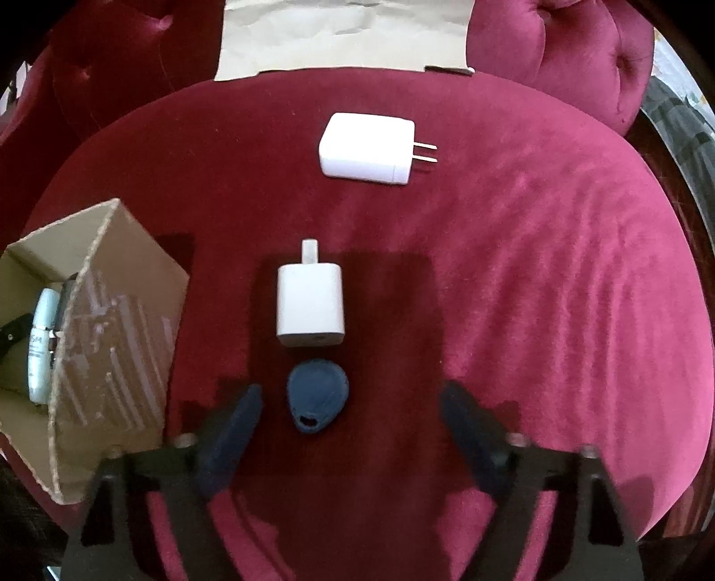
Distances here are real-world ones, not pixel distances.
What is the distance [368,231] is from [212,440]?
4.73 inches

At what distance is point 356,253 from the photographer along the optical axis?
0.138 m

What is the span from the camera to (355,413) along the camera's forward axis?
0.376ft

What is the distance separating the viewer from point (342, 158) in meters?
0.134

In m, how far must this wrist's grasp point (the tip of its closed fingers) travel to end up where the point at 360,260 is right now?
0.061

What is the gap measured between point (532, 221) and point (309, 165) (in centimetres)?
14.8

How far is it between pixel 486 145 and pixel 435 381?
17.8 centimetres

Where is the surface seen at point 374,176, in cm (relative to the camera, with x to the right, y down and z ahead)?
(1.2, -7.6, 14.3)

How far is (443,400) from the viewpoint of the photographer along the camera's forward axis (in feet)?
0.329

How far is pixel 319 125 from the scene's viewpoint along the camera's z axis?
0.562 ft

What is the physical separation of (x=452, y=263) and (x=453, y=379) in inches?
2.35

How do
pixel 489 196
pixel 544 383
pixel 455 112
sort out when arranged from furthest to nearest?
pixel 455 112 → pixel 489 196 → pixel 544 383

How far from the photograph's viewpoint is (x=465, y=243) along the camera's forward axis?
139 millimetres

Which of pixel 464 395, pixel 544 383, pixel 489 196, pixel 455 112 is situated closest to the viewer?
pixel 464 395

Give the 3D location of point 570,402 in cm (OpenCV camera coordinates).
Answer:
(12.1, 5.2, 11.1)

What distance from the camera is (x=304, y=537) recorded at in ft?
0.310

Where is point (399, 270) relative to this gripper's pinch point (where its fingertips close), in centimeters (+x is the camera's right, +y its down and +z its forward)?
(2.1, -5.6, 0.6)

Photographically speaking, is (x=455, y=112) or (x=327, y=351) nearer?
(x=327, y=351)

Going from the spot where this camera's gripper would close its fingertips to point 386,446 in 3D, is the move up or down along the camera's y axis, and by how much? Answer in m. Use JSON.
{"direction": "down", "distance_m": 0.024}

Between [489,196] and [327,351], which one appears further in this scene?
[489,196]

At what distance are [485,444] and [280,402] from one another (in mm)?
86

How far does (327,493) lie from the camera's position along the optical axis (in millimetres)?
103

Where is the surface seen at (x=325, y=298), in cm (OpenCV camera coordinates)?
(-1.1, -0.4, 10.7)

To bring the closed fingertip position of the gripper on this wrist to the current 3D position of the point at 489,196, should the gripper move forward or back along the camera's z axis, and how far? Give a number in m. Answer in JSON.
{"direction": "forward", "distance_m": 0.020}

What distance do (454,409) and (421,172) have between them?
139 millimetres

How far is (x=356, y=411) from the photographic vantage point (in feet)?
0.377

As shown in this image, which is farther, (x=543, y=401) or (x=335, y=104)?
(x=335, y=104)
